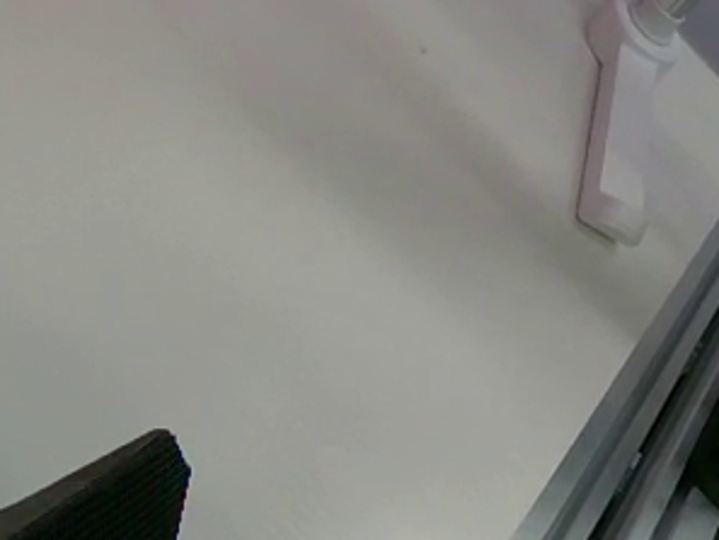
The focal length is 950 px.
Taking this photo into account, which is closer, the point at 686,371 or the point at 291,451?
the point at 291,451

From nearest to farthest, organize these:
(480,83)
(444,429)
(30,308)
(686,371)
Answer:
(30,308) → (444,429) → (686,371) → (480,83)

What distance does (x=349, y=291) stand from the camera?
1.296 feet

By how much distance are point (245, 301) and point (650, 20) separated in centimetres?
34.5

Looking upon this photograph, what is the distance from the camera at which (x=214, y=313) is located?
35.8 cm

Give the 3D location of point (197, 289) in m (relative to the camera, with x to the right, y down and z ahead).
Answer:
(-0.059, 0.008, 0.360)

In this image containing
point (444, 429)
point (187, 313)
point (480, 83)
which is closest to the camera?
point (187, 313)

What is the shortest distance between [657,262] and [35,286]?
1.073 ft

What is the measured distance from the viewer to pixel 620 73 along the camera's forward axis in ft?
1.822

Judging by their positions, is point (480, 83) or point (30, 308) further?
point (480, 83)

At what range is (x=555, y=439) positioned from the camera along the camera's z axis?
0.408 m

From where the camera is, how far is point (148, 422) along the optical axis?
324 mm

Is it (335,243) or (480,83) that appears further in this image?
(480,83)

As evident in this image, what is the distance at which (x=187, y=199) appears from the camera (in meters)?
0.380

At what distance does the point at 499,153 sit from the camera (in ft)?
1.610

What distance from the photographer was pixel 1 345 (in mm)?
314

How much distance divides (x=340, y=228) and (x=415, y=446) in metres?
0.100

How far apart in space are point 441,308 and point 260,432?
0.110 metres

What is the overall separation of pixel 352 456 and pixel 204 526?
6.4 cm

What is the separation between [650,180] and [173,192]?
0.298 meters

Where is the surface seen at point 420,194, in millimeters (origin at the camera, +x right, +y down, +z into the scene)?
(29, -35, 445)

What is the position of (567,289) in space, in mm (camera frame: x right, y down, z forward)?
(104, 10, 462)

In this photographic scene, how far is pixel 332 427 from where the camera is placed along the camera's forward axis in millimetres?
357
